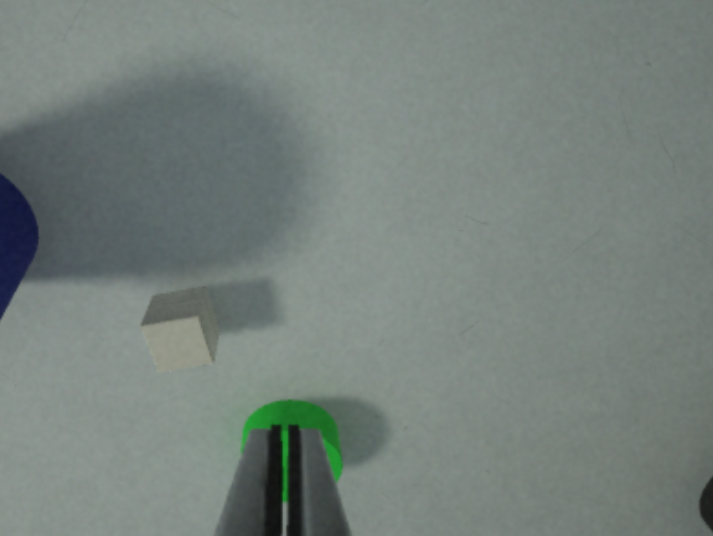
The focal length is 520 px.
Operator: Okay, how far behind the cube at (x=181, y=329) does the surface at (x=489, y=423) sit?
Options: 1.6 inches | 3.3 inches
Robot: 3.3 inches
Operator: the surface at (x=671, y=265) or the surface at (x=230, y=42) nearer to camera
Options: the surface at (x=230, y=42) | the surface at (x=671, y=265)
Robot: the surface at (x=230, y=42)
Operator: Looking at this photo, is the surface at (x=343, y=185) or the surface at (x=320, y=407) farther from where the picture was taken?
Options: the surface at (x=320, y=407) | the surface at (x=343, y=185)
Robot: the surface at (x=320, y=407)
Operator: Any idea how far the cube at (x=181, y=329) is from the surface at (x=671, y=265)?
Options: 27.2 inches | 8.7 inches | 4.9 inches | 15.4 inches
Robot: 8.7 inches
